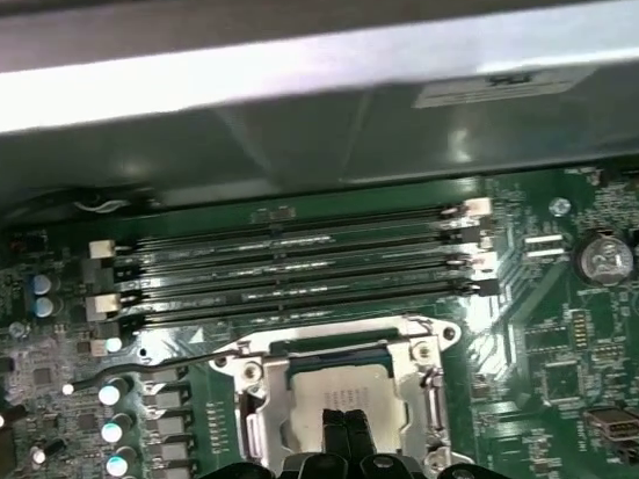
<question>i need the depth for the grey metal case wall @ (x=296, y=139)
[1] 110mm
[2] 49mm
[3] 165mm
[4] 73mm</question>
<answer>1</answer>
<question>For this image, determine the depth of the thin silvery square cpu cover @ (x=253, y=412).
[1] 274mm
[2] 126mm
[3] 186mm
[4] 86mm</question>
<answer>3</answer>
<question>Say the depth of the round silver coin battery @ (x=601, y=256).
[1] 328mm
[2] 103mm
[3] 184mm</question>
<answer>3</answer>
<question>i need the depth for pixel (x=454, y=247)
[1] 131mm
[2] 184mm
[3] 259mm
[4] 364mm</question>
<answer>2</answer>
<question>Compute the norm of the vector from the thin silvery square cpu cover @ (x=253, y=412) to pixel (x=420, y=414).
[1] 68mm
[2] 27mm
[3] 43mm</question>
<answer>1</answer>
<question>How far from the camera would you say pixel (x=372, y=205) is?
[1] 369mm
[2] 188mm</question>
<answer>2</answer>
